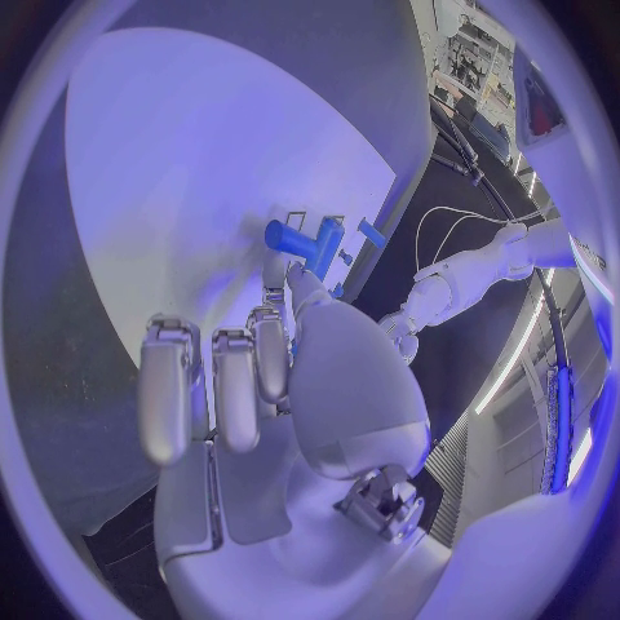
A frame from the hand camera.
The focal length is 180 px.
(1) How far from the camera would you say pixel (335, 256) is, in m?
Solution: 0.240m.
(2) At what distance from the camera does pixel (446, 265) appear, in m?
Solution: 0.334m.
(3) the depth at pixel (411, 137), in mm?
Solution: 227mm.
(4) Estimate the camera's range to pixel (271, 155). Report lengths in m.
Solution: 0.088m.
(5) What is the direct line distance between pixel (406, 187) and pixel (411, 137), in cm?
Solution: 19.0cm.
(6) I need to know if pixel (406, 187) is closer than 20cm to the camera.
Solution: No.
